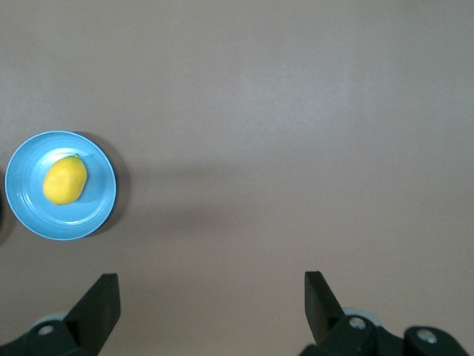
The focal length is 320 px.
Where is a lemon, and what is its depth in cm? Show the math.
Position in the image: (65, 178)
Edge pixels: (55, 162), (74, 200)
Size in the image = sqrt((74 - 55)^2 + (200 - 162)^2) = 42 px
Real size: about 7.1 cm
Depth = focal length * real size / size in the image = 320 * 7.1 / 42 = 54.1 cm
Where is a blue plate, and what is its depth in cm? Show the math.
Position in the image: (74, 220)
Edge pixels: (5, 185), (115, 185)
Size in the image = 115 - 5 = 110 px
Real size: about 19.5 cm
Depth = focal length * real size / size in the image = 320 * 19.5 / 110 = 56.7 cm
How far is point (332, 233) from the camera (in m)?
0.587
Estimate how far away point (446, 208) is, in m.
0.583
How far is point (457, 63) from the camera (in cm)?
56.1
